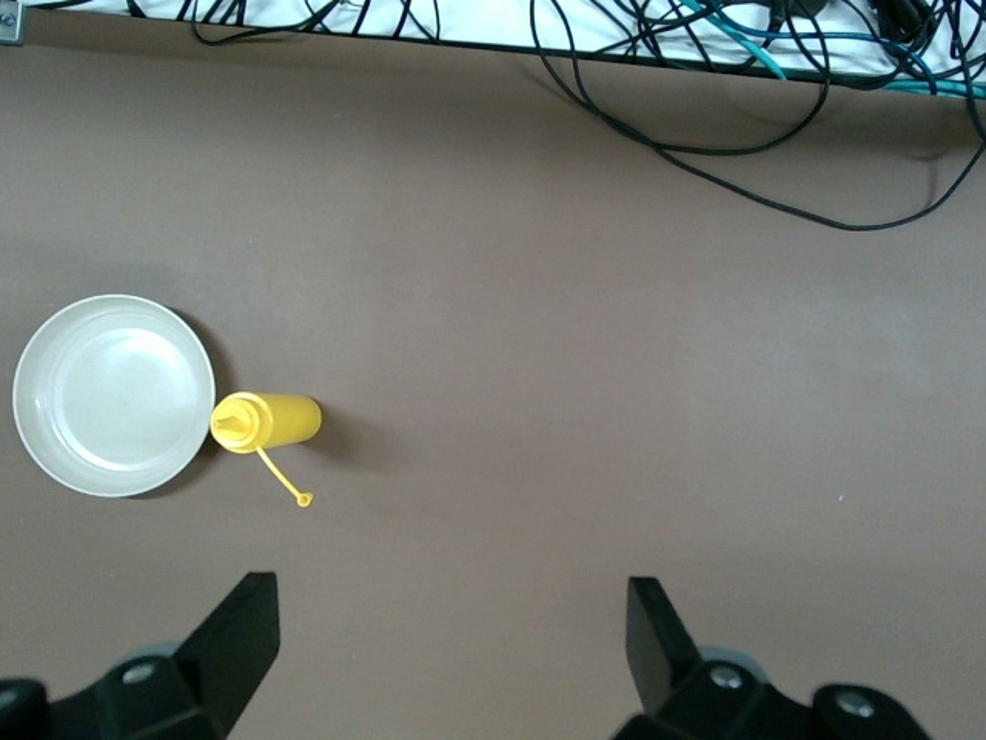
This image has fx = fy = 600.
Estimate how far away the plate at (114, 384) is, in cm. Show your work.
True size ≈ 20.0 cm
Edges: (91, 494), (135, 296)
Apparent size = √((135 - 91)² + (494 - 296)²) = 203 px
Depth = focal length × true size / apparent size = 600 × 20.0 / 203 = 59.1 cm
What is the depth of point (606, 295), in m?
0.60
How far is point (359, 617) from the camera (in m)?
0.59
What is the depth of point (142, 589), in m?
0.60
